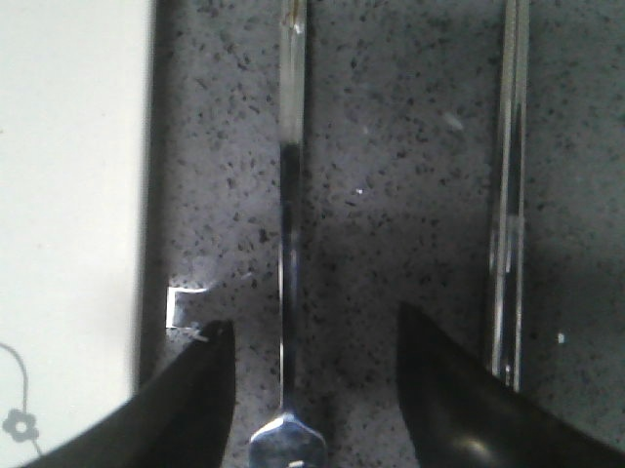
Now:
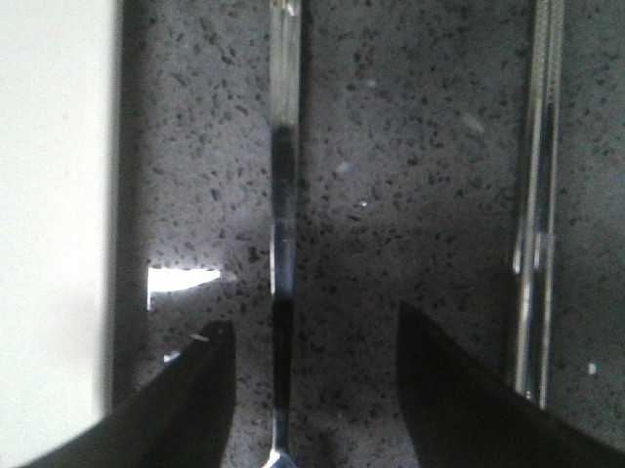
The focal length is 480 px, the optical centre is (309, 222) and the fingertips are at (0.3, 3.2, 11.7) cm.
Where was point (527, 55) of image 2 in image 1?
[498, 62]
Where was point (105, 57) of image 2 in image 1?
[140, 63]
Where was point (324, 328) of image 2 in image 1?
[324, 301]
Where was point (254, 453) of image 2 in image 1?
[263, 415]
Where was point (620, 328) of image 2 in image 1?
[586, 301]
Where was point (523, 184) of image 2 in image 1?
[497, 174]
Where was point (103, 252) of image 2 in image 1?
[134, 231]
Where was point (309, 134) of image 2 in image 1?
[312, 130]
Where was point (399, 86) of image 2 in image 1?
[390, 89]
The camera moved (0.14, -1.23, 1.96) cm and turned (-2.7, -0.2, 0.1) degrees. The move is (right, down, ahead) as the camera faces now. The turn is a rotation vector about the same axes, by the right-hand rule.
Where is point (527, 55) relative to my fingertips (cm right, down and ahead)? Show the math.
In image 1: (498, 62)
Lens distortion: small
Corrected for the turn = (498, 62) rotated by (2.7, 0.2, -0.1) degrees = (503, 36)
Parallax in x = 503 - 527 = -24 px
Pixels from centre = 503 - 309 = 194 px
Depth = (focal length · move right - pixels from centre · move ahead) / parallax = (480 · 0.14 - 194 · 1.96) / (-24) = (67.2 - 380.24) / (-24) = -313.04 / (-24) = 13.0 cm
Right of the camera = (x - centre x) · depth / focal length = (527 - 309) · 13.0 / 480 = 5.9 cm
Down from the camera = (y - centre y) · depth / focal length = (55 - 222) · 13.0 / 480 = -4.5 cm
From the fingertips = (right, down, depth) - fingertips = (5.9, -4.5, 13.0) - (0.3, 3.2, 11.7) = (5.6, -7.7, 1.3) cm
Is that point where the fingertips would close? no
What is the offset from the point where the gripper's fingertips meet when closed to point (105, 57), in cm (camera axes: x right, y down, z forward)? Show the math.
In image 1: (140, 63)
Lens distortion: small
Corrected for the turn = (140, 63) rotated by (2.7, 0.2, -0.1) degrees = (139, 38)
Parallax in x = 139 - 105 = 34 px
Pixels from centre = 139 - 309 = -170 px
Depth = (focal length · move right - pixels from centre · move ahead) / parallax = (480 · 0.14 - (-170) · 1.96) / 34 = (67.2 - (-333.2)) / 34 = 400.4 / 34 = 11.8 cm
Right of the camera = (x - centre x) · depth / focal length = (105 - 309) · 11.8 / 480 = -5.0 cm
Down from the camera = (y - centre y) · depth / focal length = (57 - 222) · 11.8 / 480 = -4.1 cm
From the fingertips = (right, down, depth) - fingertips = (-5.0, -4.1, 11.8) - (0.3, 3.2, 11.7) = (-5.3, -7.3, 0.1) cm
Is that point where the fingertips would close? no
